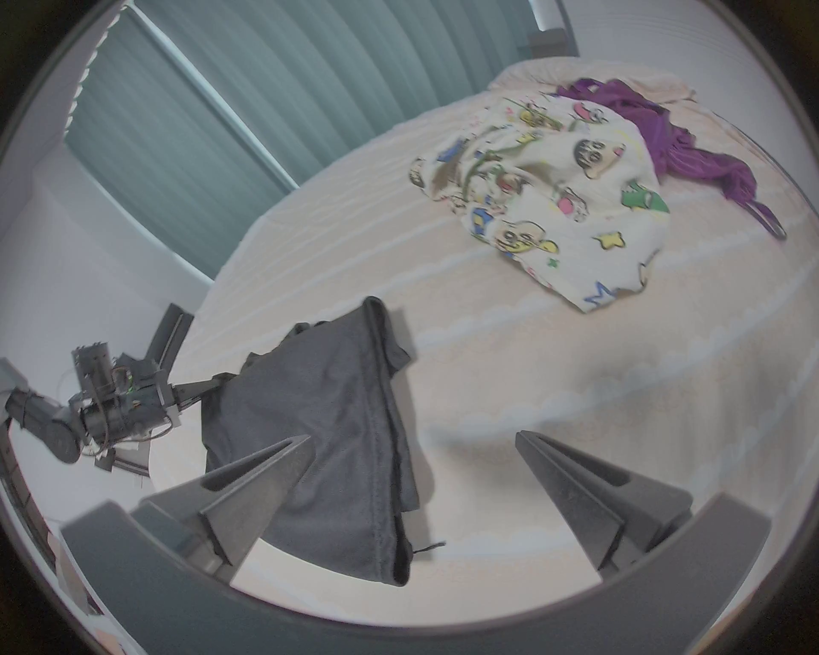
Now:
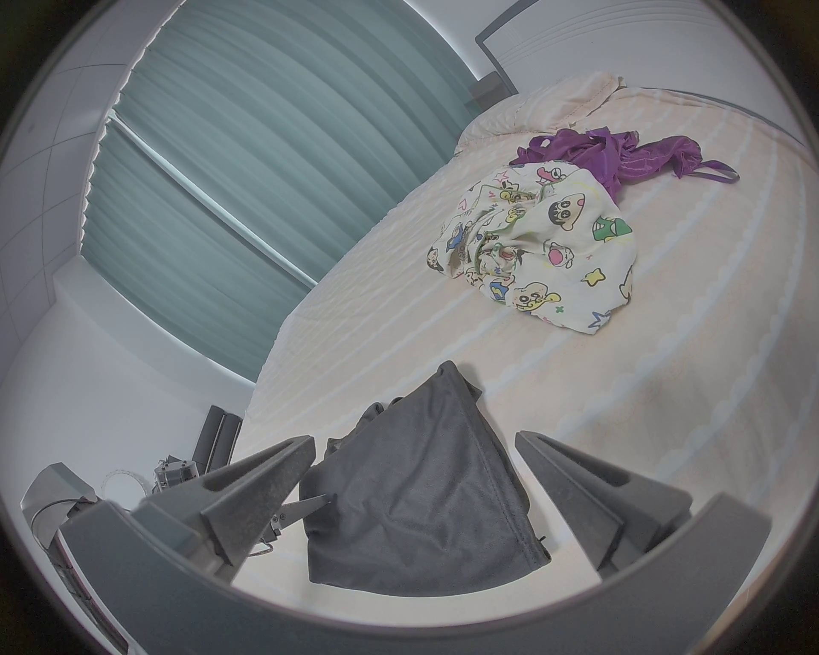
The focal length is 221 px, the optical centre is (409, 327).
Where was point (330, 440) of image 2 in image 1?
[251, 355]
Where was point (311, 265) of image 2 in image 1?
[298, 169]
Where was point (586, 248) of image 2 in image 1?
[607, 209]
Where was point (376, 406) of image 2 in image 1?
[299, 326]
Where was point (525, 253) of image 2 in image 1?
[528, 186]
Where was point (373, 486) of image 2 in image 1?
[269, 420]
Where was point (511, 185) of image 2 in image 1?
[536, 108]
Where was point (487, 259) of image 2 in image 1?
[479, 181]
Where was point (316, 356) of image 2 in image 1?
[269, 262]
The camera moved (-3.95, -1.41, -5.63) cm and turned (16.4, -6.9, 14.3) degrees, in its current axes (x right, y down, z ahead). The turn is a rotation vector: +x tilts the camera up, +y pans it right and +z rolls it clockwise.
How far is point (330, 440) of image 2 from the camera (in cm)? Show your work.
Same point in image 1: (251, 355)
Lens distortion: too large to triangulate
Depth ≈ 32.9 cm
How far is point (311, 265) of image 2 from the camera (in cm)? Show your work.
Same point in image 1: (298, 169)
Lens distortion: too large to triangulate
Depth ≈ 153.4 cm
